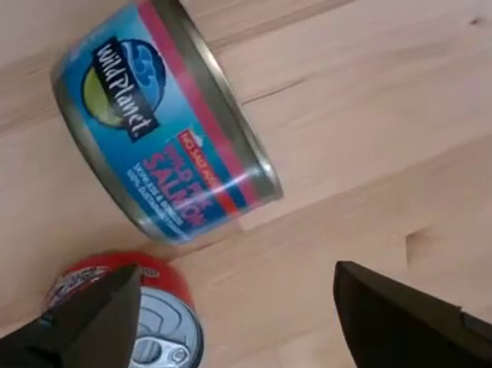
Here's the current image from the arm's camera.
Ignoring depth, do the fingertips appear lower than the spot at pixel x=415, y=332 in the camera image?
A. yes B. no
B. no
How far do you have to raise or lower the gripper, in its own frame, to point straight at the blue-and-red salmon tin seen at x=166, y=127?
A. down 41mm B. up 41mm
B. up 41mm
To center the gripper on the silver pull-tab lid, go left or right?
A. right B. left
B. left
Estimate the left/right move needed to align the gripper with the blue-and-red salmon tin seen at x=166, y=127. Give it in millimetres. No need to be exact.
left 18mm
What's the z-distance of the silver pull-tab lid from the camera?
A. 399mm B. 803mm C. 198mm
C. 198mm
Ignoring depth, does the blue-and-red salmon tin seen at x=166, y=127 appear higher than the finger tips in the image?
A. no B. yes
B. yes
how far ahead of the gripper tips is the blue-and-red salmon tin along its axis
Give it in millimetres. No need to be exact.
13mm
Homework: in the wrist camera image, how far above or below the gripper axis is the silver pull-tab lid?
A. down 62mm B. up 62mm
A. down 62mm
